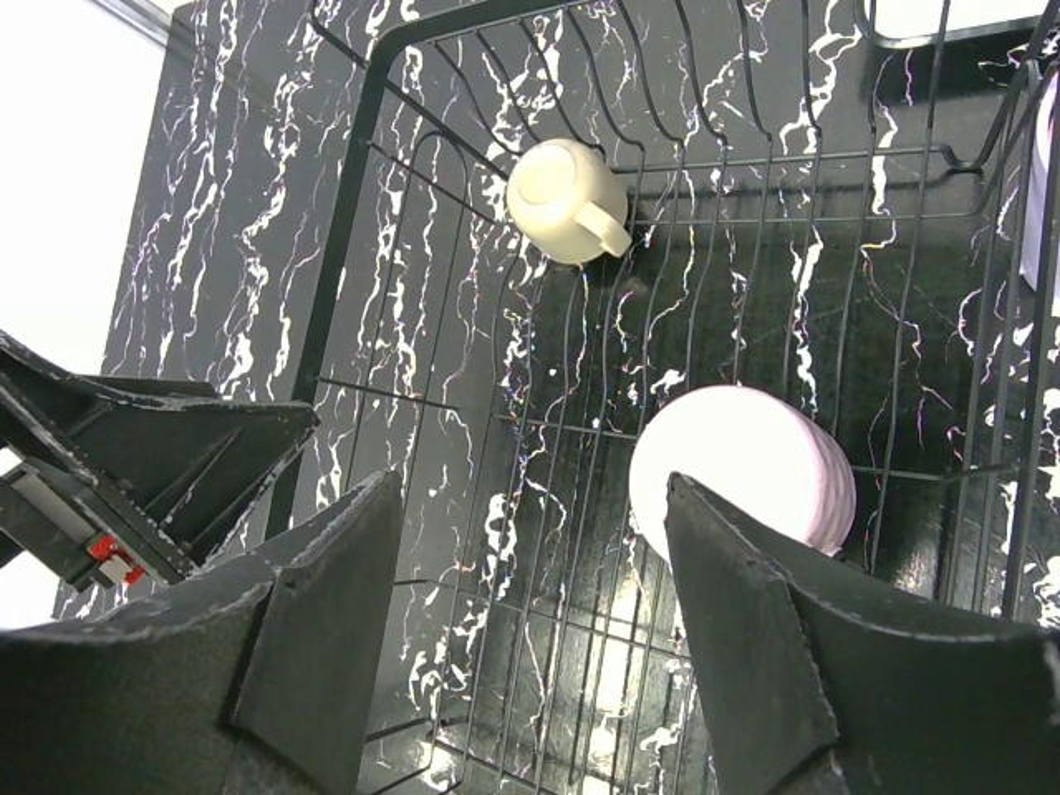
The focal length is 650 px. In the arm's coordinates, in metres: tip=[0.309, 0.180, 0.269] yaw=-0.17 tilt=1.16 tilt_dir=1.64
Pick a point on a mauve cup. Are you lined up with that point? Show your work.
Mauve cup: at (746, 472)
Going straight down, the gripper lands at: (752, 526)
Error right in the picture: about 0.021 m
Error up in the picture: about 0.017 m
Picture right, in the arm's axes = (cos(yaw), sin(yaw)) = (cos(-0.17), sin(-0.17)) = (0.986, -0.169)
Picture up, in the arm's axes = (-sin(yaw), cos(yaw)) = (0.169, 0.986)
Move = error right * picture right + error up * picture up = 0.021 * (0.986, -0.169) + 0.017 * (0.169, 0.986) = (0.024, 0.013) m
Target = tip + move = (0.309, 0.180) + (0.024, 0.013) = (0.333, 0.193) m
Length of the move = sqrt(0.024^2 + 0.013^2) = 0.027 m
Lined up (within 0.02 m)? 0.027 >= 0.02, so no
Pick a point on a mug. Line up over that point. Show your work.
Mug: at (563, 199)
Going straight down, the gripper lands at: (752, 526)
Error right in the picture: about -0.072 m
Error up in the picture: about 0.180 m
Picture right, in the arm's axes = (cos(yaw), sin(yaw)) = (cos(-0.17), sin(-0.17)) = (0.986, -0.169)
Picture up, in the arm's axes = (-sin(yaw), cos(yaw)) = (0.169, 0.986)
Move = error right * picture right + error up * picture up = -0.072 * (0.986, -0.169) + 0.180 * (0.169, 0.986) = (-0.041, 0.190) m
Target = tip + move = (0.309, 0.180) + (-0.041, 0.190) = (0.268, 0.370) m
Length of the move = sqrt((-0.041)^2 + 0.190^2) = 0.194 m
Lined up before moving (within 0.02 m)? 0.194 >= 0.02, so no
